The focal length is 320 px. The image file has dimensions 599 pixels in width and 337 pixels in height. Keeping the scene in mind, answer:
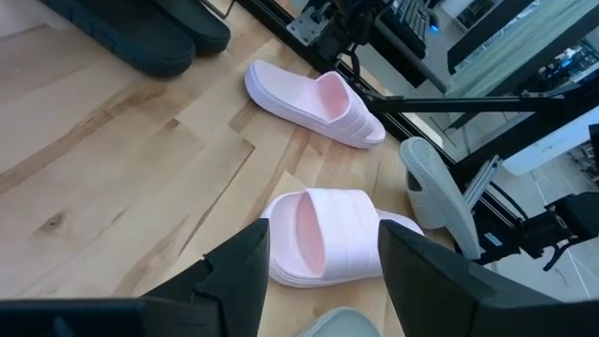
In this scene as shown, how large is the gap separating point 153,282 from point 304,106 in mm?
300

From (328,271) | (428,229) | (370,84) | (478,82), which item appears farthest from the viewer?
(478,82)

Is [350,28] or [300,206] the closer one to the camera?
[300,206]

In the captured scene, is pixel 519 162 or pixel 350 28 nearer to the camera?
pixel 350 28

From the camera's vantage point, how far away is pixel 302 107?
0.448m

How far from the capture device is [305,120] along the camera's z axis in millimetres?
457

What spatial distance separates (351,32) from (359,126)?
18.0 centimetres

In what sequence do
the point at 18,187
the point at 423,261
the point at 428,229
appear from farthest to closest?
the point at 428,229 → the point at 18,187 → the point at 423,261

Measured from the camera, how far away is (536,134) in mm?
567

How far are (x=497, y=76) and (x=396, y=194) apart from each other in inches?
123.69

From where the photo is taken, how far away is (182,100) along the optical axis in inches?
14.17

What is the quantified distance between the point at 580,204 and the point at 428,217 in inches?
16.31

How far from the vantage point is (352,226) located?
0.318 m

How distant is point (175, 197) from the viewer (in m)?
0.288

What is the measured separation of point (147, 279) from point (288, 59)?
434 millimetres

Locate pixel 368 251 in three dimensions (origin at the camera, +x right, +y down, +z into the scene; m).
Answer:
(0.066, 0.080, 0.311)

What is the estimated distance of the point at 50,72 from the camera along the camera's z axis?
0.931 ft

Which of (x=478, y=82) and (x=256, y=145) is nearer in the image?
(x=256, y=145)

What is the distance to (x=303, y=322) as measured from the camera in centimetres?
29.3

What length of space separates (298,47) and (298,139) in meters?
0.226

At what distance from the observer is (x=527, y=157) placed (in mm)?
3791

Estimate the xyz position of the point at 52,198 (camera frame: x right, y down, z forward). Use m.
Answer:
(-0.179, 0.022, 0.229)

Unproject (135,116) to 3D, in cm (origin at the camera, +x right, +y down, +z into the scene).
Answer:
(-15.9, -5.0, 31.2)
